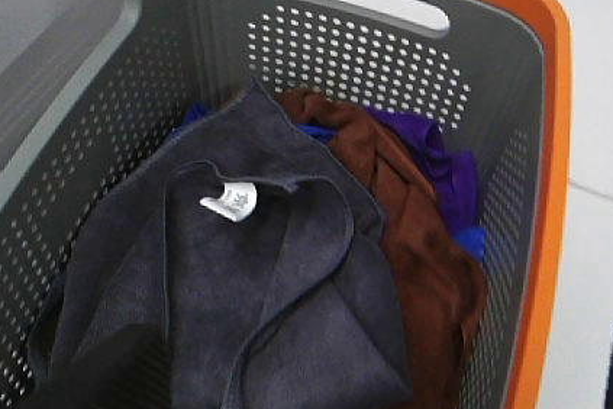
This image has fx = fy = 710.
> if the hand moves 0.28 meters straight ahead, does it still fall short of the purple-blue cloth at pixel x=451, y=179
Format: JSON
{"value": true}
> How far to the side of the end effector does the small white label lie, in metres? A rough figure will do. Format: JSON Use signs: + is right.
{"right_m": -0.09}
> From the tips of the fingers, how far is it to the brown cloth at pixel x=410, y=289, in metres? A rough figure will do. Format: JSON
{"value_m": 0.33}
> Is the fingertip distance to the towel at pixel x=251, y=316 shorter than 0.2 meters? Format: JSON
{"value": false}
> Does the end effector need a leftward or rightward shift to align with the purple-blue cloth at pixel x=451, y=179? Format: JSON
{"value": "right"}
